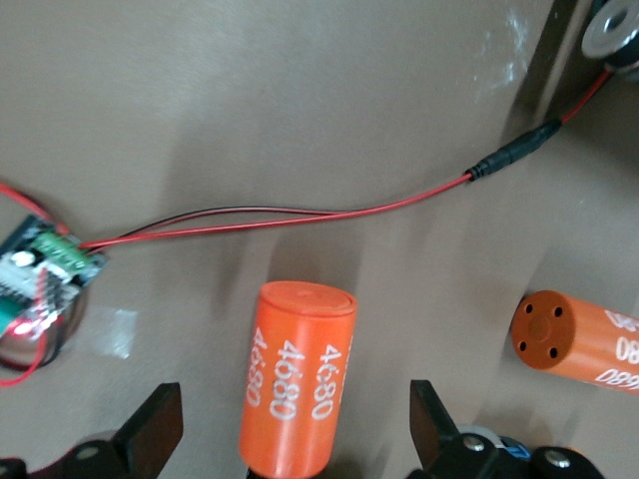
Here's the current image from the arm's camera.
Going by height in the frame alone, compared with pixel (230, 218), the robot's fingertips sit lower.
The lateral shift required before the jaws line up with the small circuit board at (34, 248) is 4.4 in to the left.
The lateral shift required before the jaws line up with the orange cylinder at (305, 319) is 0.1 in to the right.
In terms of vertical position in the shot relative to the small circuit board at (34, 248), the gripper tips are further down.
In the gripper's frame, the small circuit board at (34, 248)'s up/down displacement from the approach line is 2.4 in up.
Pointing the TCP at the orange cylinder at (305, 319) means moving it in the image up.
